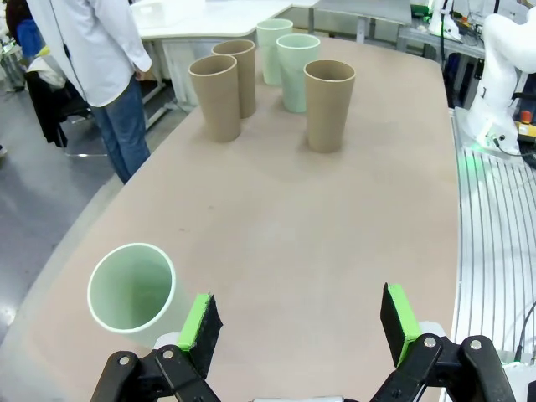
Picture-wise, is the tan cup at [327, 121] up or down from the mint cup at [298, 49]? Answer in JSON.
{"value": "down"}
With an aperture of 6.1in, is the gripper wide enough for the tan cup at [327, 121]? Answer in JSON.
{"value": true}
